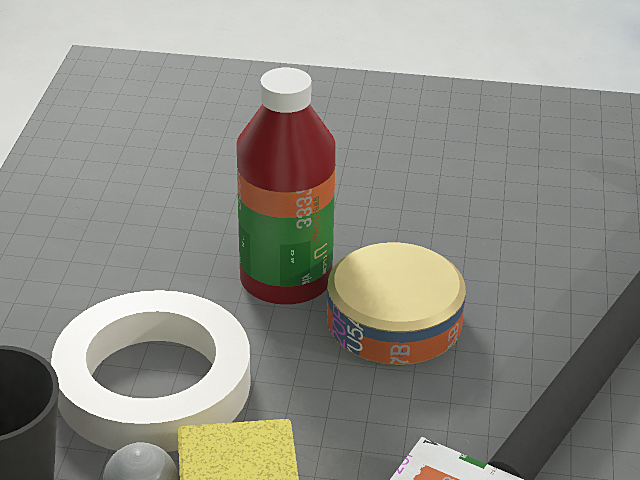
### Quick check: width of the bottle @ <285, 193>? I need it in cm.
About 5.9 cm.

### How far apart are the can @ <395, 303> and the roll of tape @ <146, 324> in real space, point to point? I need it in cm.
About 15.3 cm.

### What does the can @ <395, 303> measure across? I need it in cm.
About 8.3 cm.

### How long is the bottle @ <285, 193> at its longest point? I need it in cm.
About 15.4 cm.

